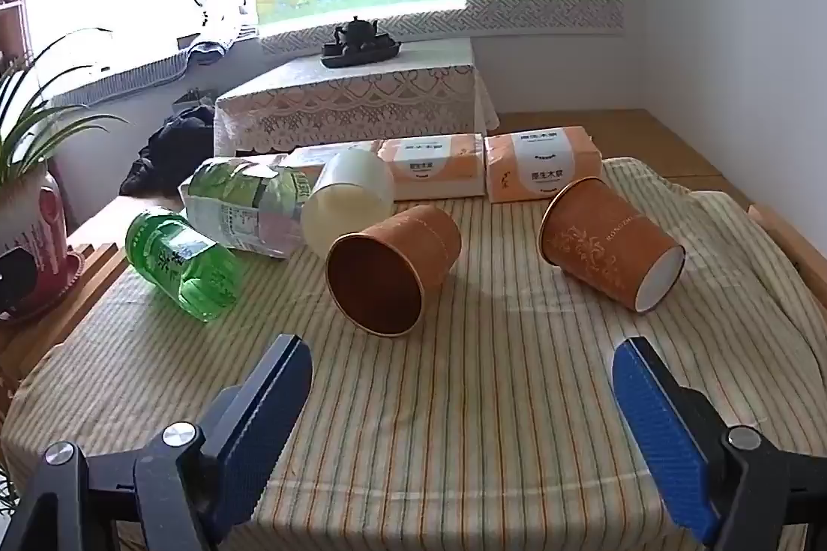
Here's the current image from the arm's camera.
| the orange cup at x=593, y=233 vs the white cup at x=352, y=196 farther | white cup |
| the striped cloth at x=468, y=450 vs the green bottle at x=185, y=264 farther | green bottle |
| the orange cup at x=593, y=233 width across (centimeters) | 6 |
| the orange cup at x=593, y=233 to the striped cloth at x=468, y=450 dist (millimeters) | 159 |
